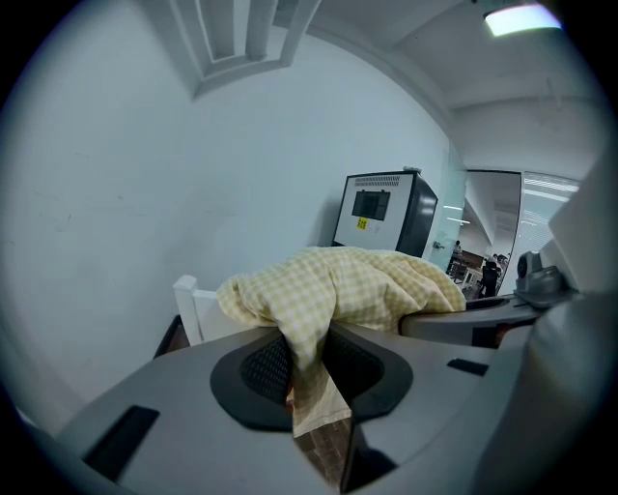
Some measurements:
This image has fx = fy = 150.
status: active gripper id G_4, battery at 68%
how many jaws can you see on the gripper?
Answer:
two jaws
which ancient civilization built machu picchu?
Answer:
the inca
is the cloth at pixel x=349, y=279 closer than 5.8 centimetres to the camera
Answer yes or no.
Answer:
no
Checking: how far is the cloth at pixel x=349, y=279 from point x=371, y=323?
Answer:
roughly 4.2 centimetres
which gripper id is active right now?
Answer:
the active gripper id is G_4.
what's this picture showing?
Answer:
a gripper's view of a yellow and white checkered cloth bunched up between its jaws, in a room with pale walls.
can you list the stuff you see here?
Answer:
there's a checkered cloth, gripper jaws, a boxy black and white thing, a pale wall, a doorway and a ceiling light.
